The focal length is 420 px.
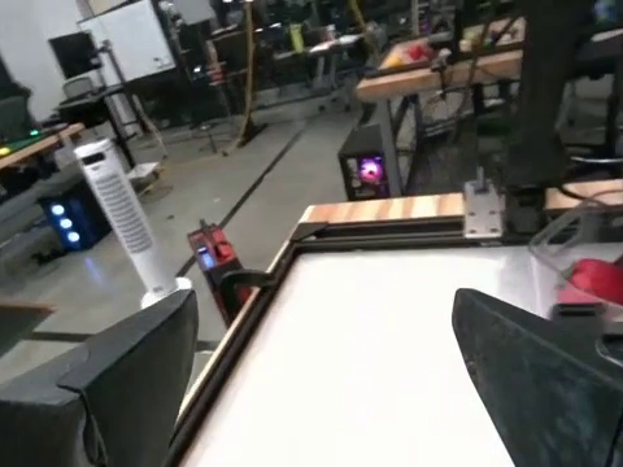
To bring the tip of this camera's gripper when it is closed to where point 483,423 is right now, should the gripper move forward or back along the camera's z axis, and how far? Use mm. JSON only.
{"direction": "forward", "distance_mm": 305}

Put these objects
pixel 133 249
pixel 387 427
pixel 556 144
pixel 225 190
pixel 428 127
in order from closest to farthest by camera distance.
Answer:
pixel 387 427 → pixel 556 144 → pixel 133 249 → pixel 428 127 → pixel 225 190

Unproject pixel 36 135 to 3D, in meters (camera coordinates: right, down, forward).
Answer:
(-2.347, -0.839, 3.440)

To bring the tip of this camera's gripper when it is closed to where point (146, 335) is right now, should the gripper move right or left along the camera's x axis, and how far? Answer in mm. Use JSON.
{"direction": "left", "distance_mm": 34}

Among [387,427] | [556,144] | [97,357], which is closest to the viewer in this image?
[97,357]

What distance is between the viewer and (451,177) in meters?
2.563

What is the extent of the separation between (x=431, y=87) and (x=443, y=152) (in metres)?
1.152

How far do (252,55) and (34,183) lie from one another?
2423 millimetres

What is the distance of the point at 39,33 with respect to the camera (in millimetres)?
4693

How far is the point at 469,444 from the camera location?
0.400m

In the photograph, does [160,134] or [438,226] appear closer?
[438,226]

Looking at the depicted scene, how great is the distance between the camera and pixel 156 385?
78mm

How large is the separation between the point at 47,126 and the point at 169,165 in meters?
1.501

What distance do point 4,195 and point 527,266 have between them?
3706 millimetres

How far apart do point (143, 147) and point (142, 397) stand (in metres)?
6.085

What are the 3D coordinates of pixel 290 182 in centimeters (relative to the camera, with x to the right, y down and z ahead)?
(-18.6, -43.1, 354.5)

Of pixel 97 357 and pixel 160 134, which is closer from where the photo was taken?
pixel 97 357

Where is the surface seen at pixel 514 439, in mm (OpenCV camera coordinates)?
(40, 41, 85)

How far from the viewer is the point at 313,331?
0.584 metres

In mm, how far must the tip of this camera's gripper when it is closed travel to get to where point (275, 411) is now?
418

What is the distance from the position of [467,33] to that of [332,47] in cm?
263.1

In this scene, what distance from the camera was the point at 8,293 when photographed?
9.904ft

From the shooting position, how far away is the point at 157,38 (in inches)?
190.25

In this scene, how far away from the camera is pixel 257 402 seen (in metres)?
0.498

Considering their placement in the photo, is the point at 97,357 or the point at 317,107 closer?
the point at 97,357

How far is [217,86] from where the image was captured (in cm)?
494.6

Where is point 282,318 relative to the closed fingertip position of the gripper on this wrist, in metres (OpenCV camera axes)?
(-0.048, 0.107, 0.515)
